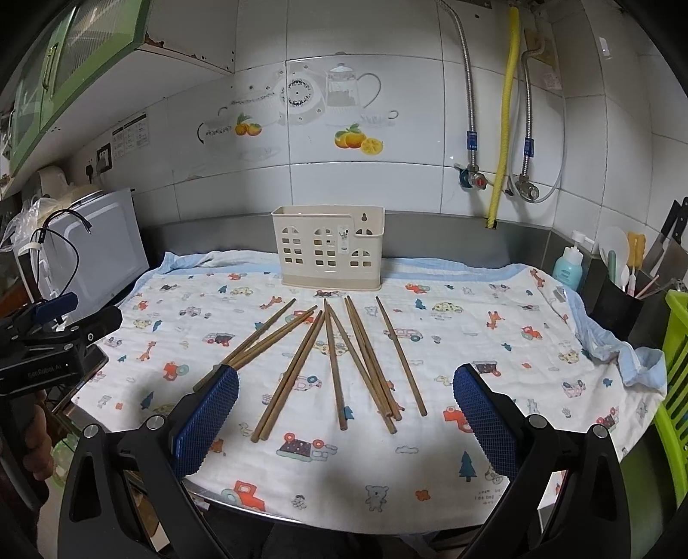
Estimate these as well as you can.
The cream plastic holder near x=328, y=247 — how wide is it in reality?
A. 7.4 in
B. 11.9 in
A
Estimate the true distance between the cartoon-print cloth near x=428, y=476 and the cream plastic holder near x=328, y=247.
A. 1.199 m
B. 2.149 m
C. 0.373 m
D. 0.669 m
C
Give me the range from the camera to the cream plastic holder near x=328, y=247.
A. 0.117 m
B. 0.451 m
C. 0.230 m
B
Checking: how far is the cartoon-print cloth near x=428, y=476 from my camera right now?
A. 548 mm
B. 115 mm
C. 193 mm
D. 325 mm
C
